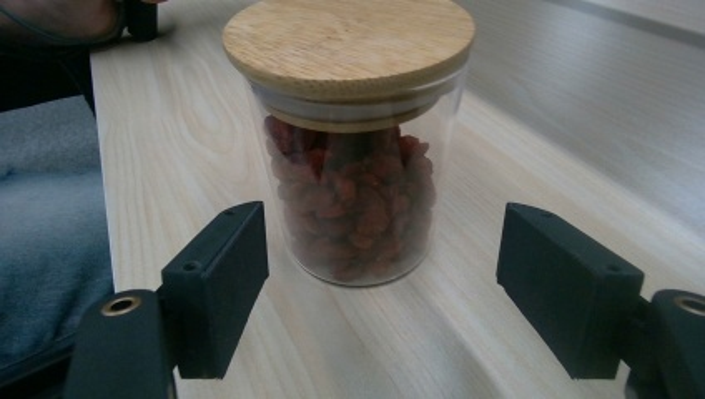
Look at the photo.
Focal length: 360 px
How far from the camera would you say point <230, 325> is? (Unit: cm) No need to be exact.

8

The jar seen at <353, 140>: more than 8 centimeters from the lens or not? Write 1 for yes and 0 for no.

1

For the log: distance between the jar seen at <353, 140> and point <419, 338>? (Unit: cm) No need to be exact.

10

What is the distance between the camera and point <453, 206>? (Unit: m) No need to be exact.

0.24

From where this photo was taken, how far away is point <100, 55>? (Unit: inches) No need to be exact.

15

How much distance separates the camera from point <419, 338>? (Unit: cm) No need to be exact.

17

